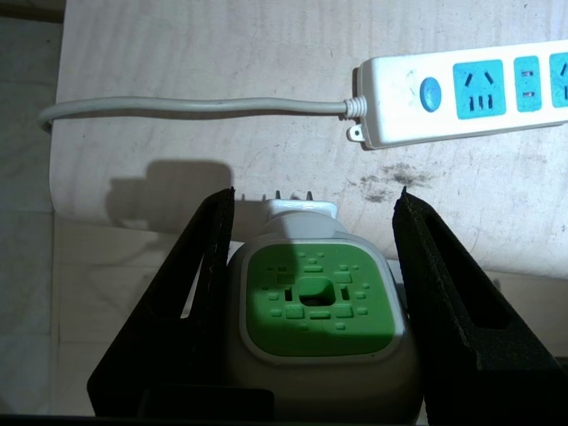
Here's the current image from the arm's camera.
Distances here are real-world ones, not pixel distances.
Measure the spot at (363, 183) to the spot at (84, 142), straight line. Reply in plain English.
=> Somewhere around 18.5 cm.
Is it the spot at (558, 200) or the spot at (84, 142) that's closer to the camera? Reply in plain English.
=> The spot at (84, 142) is closest.
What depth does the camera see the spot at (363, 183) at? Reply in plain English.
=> 26.9 cm or so.
